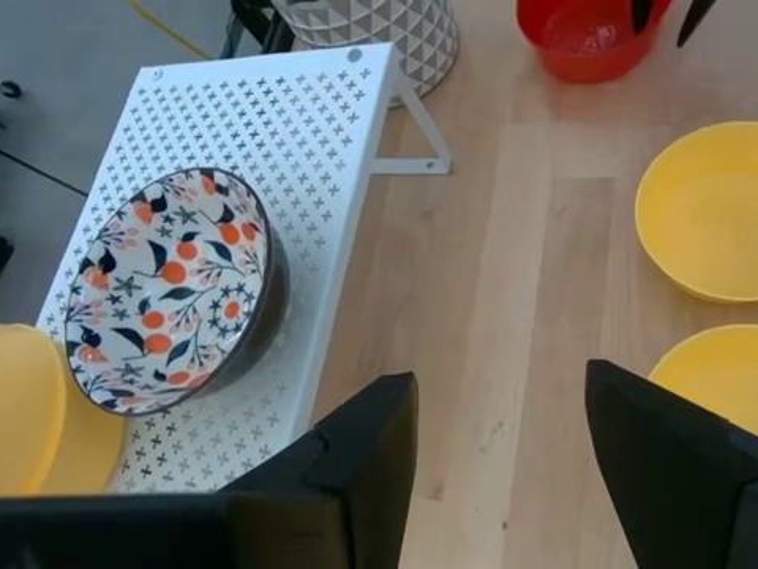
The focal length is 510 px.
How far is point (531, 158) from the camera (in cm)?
42.6
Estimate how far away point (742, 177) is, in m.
0.352
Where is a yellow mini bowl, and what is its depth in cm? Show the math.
Pixel: (746, 199)
Edges: (746, 122), (746, 301)
Apparent size = 301 − 122 = 179 px
Actual size ≈ 11.6 cm
Distance from the camera = focal length × actual size ÷ apparent size = 510 × 11.6 ÷ 179 = 33.1 cm
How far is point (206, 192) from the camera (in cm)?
25.6
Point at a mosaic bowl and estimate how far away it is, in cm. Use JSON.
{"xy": [177, 302], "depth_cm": 27.6}
